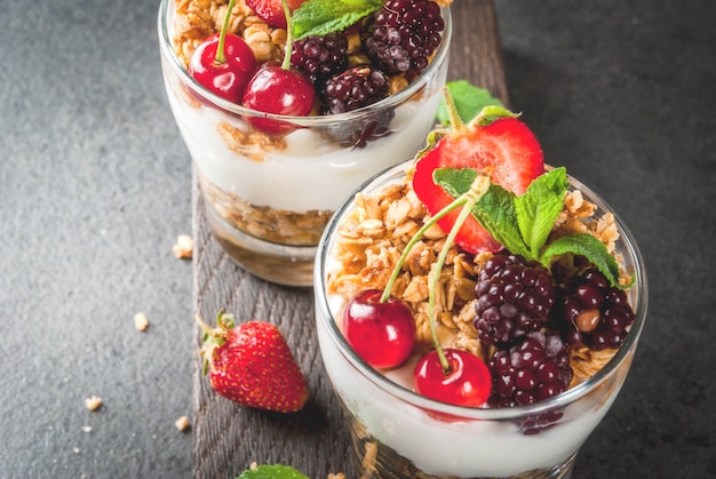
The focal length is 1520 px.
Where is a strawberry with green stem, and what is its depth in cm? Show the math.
Position in the image: (477, 154)
Edges: (439, 224), (511, 112)
Size in the image = sqrt((511 - 439)^2 + (224 - 112)^2) = 133 px
Actual size ≈ 3.4 cm
Depth = focal length * actual size / size in the image = 1520 * 3.4 / 133 = 38.9 cm
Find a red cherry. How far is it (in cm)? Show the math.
Position in the image: (379, 329)
Edges: (352, 298), (406, 359)
Size in the image = sqrt((406 - 352)^2 + (359 - 298)^2) = 81 px
Actual size ≈ 1.9 cm
Depth = focal length * actual size / size in the image = 1520 * 1.9 / 81 = 35.7 cm
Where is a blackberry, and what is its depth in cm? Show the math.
Position in the image: (511, 298)
Edges: (490, 343), (530, 263)
Size in the image = sqrt((530 - 490)^2 + (343 - 263)^2) = 89 px
Actual size ≈ 2.0 cm
Depth = focal length * actual size / size in the image = 1520 * 2.0 / 89 = 34.2 cm
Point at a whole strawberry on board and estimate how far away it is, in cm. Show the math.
Position in the image: (252, 365)
Edges: (197, 321), (303, 405)
Size in the image = sqrt((303 - 197)^2 + (405 - 321)^2) = 135 px
Actual size ≈ 3.8 cm
Depth = focal length * actual size / size in the image = 1520 * 3.8 / 135 = 42.8 cm
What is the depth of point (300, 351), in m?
0.453
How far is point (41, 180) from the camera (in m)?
0.531
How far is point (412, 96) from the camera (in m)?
0.417
